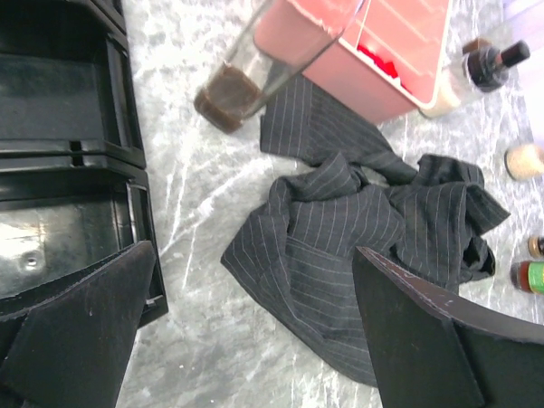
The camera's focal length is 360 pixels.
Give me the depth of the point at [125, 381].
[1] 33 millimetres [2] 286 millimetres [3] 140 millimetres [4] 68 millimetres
2
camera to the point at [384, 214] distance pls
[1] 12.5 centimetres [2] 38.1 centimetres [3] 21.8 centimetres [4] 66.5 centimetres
2
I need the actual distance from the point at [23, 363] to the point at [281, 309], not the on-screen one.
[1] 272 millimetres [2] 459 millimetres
1
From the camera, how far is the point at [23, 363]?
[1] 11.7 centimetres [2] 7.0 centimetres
2
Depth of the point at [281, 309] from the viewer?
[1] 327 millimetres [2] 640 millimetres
1
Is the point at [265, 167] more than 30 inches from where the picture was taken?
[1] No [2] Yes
1
